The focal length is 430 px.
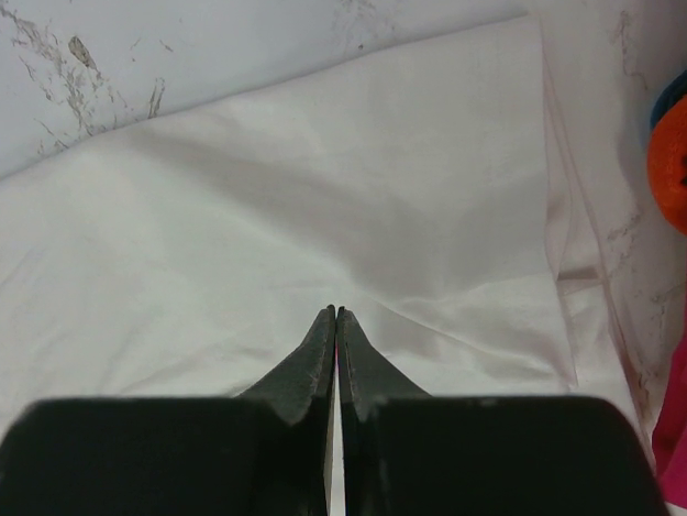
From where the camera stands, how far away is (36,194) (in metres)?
0.207

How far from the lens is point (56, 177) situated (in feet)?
0.665

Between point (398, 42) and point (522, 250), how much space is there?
96 millimetres

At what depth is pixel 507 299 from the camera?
0.600 feet

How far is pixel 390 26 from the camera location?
163 mm

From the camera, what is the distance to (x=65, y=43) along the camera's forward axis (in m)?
0.185

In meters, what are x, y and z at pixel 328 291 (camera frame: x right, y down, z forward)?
(-0.007, 0.015, 0.196)

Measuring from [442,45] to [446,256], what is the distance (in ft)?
0.271

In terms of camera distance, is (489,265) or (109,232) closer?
(489,265)

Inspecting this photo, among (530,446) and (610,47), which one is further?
(610,47)

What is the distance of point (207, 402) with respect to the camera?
3.4 centimetres

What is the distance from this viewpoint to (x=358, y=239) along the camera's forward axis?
7.37 inches

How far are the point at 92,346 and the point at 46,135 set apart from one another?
108 mm

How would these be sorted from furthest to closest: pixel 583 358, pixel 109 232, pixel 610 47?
pixel 109 232
pixel 583 358
pixel 610 47

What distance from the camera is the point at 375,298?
7.60 inches

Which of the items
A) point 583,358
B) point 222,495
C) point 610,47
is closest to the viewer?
point 222,495

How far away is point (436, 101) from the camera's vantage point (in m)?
0.167

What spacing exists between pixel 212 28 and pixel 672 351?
0.232 metres

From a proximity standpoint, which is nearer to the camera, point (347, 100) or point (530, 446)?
point (530, 446)

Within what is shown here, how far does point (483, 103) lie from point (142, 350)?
200mm

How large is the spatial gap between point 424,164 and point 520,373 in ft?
0.326

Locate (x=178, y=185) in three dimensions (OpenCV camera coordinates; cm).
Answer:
(-7.5, -3.3, 19.4)

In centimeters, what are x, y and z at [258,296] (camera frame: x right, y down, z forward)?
(-4.0, 1.8, 20.3)
